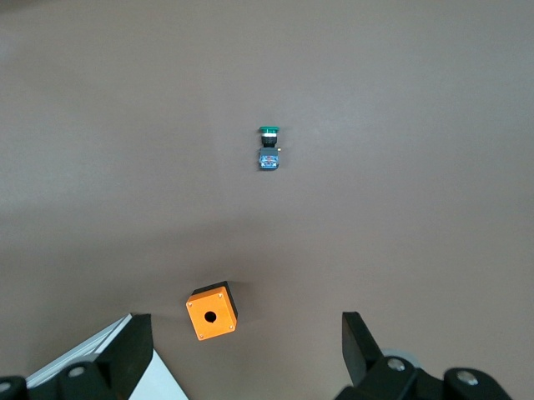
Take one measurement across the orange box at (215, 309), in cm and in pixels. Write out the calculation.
True span ≈ 8.4 cm
Edge pixels: (190, 318), (233, 304)
Apparent span = √((233 − 190)² + (318 − 304)²) = 45 px
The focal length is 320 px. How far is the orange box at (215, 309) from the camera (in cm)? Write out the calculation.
Distance = focal length × true span ÷ apparent span = 320 × 8.4 ÷ 45 = 59.7 cm
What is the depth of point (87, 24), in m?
0.600
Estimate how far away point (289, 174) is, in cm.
62.8
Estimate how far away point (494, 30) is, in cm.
59.1
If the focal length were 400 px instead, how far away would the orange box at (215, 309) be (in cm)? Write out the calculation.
Distance = focal length × true span ÷ apparent span = 400 × 8.4 ÷ 45 = 74.7 cm
